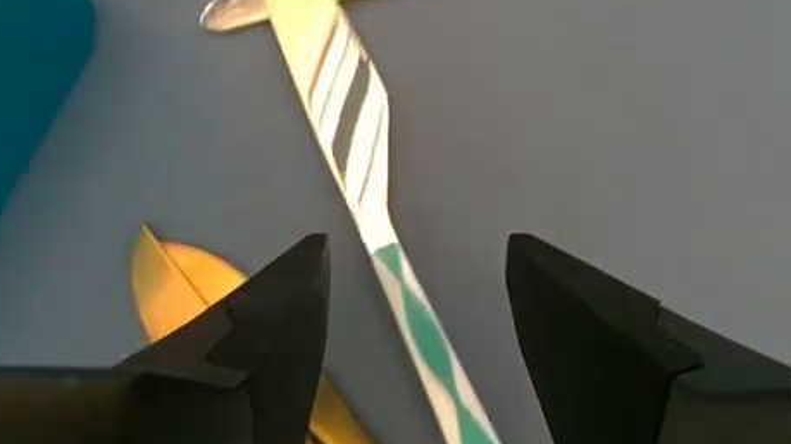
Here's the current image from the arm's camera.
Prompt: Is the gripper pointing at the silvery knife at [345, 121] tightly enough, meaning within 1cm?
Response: no

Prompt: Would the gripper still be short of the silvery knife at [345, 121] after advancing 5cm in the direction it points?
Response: no

